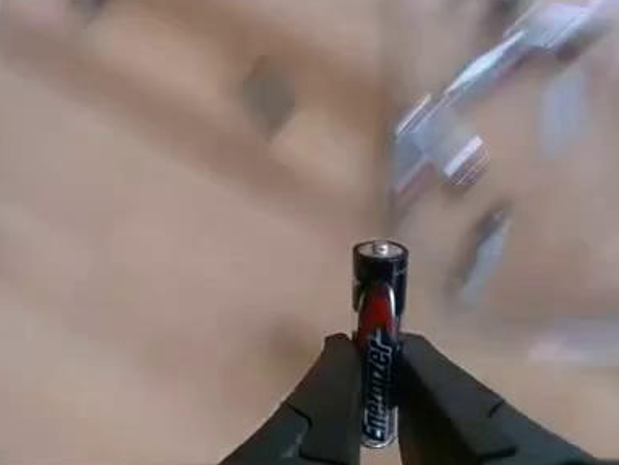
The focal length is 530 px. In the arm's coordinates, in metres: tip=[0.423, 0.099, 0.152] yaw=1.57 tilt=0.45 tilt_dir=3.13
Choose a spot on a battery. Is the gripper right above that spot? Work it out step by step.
Battery: at (378, 337)
Where the gripper would land: (345, 337)
Error right in the picture ≈ -0.001 m
Error up in the picture ≈ 0.005 m
Picture right, in the arm's axes = (cos(yaw), sin(yaw)) = (cos(1.57), sin(1.57)) = (0.001, 1.000)
Picture up, in the arm's axes = (-sin(yaw), cos(yaw)) = (-1.000, 0.001)
Move = error right × picture right + error up × picture up = -0.001 × (0.001, 1.000) + 0.005 × (-1.000, 0.001) = (-0.005, -0.001) m
Goal = tip + move = (0.423, 0.099) + (-0.005, -0.001) = (0.418, 0.098) m
Distance to move = √((-0.005)² + (-0.001)²) = 0.005 m
Lined up (within 0.02 m)? 0.005 < 0.02, so yes
